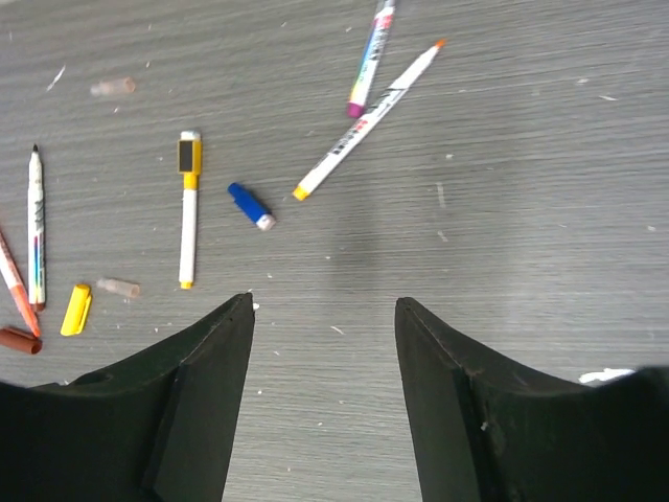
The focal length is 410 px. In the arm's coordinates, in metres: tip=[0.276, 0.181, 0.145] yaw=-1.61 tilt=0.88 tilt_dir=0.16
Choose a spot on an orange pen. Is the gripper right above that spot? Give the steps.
Orange pen: pixel (19, 288)
Spot straight below the gripper: (372, 278)
Error right in the picture: about -0.292 m
Error up in the picture: about -0.011 m
Picture right, in the arm's axes = (cos(yaw), sin(yaw)) = (cos(-1.61), sin(-1.61)) = (-0.039, -0.999)
Picture up, in the arm's axes = (-sin(yaw), cos(yaw)) = (0.999, -0.039)
Move = error right * picture right + error up * picture up = -0.292 * (-0.039, -0.999) + (-0.011) * (0.999, -0.039) = (0.000, 0.292) m
Goal = tip + move = (0.276, 0.181) + (0.000, 0.292) = (0.276, 0.473) m
Distance to move = sqrt(0.000^2 + 0.292^2) = 0.292 m
Lined up (within 0.02 m)? 0.292 >= 0.02, so no
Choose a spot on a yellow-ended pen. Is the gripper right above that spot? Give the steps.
Yellow-ended pen: pixel (189, 152)
Spot straight below the gripper: (372, 278)
Error right in the picture: about -0.127 m
Error up in the picture: about 0.088 m
Picture right, in the arm's axes = (cos(yaw), sin(yaw)) = (cos(-1.61), sin(-1.61)) = (-0.039, -0.999)
Picture up, in the arm's axes = (-sin(yaw), cos(yaw)) = (0.999, -0.039)
Move = error right * picture right + error up * picture up = -0.127 * (-0.039, -0.999) + 0.088 * (0.999, -0.039) = (0.093, 0.123) m
Goal = tip + move = (0.276, 0.181) + (0.093, 0.123) = (0.369, 0.304) m
Distance to move = sqrt(0.093^2 + 0.123^2) = 0.154 m
Lined up (within 0.02 m)? 0.154 >= 0.02, so no
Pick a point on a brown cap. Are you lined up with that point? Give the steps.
Brown cap: pixel (15, 339)
Spot straight below the gripper: (372, 278)
Error right in the picture: about -0.296 m
Error up in the picture: about -0.055 m
Picture right, in the arm's axes = (cos(yaw), sin(yaw)) = (cos(-1.61), sin(-1.61)) = (-0.039, -0.999)
Picture up, in the arm's axes = (-sin(yaw), cos(yaw)) = (0.999, -0.039)
Move = error right * picture right + error up * picture up = -0.296 * (-0.039, -0.999) + (-0.055) * (0.999, -0.039) = (-0.043, 0.298) m
Goal = tip + move = (0.276, 0.181) + (-0.043, 0.298) = (0.233, 0.479) m
Distance to move = sqrt((-0.043)^2 + 0.298^2) = 0.301 m
Lined up (within 0.02 m)? 0.301 >= 0.02, so no
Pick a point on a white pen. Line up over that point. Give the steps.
White pen: pixel (405, 81)
Spot straight below the gripper: (372, 278)
Error right in the picture: about 0.023 m
Error up in the picture: about 0.126 m
Picture right, in the arm's axes = (cos(yaw), sin(yaw)) = (cos(-1.61), sin(-1.61)) = (-0.039, -0.999)
Picture up, in the arm's axes = (-sin(yaw), cos(yaw)) = (0.999, -0.039)
Move = error right * picture right + error up * picture up = 0.023 * (-0.039, -0.999) + 0.126 * (0.999, -0.039) = (0.125, -0.028) m
Goal = tip + move = (0.276, 0.181) + (0.125, -0.028) = (0.401, 0.153) m
Distance to move = sqrt(0.125^2 + (-0.028)^2) = 0.128 m
Lined up already (within 0.02 m)? 0.128 >= 0.02, so no
